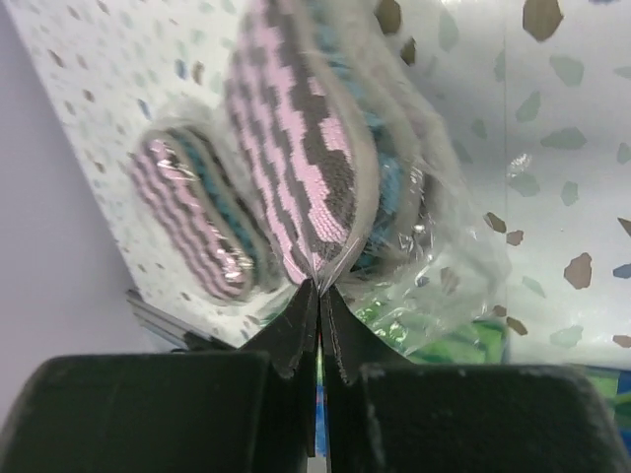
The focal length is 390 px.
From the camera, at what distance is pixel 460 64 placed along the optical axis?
183 mm

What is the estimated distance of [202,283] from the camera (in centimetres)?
33.9

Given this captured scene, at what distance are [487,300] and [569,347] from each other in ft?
0.16

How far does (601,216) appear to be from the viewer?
174 mm

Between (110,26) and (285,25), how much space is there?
0.976ft

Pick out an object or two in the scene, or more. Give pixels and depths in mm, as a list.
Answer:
- sponge (297, 148): 138 mm

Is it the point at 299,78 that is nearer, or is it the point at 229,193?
the point at 299,78

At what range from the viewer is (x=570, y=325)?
0.21m

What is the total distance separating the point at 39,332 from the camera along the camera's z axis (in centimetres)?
60.4

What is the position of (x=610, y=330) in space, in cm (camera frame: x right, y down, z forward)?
(14.6, 4.5, 19.4)

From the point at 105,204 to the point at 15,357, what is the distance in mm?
273

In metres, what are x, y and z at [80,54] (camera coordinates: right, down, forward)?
(-0.265, -0.205, 0.418)

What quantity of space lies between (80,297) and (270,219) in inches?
24.49

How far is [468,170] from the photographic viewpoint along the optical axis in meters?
0.20

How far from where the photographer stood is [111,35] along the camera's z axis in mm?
361

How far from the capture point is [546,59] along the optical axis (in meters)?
0.16

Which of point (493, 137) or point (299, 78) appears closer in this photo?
point (299, 78)

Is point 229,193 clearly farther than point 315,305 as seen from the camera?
Yes
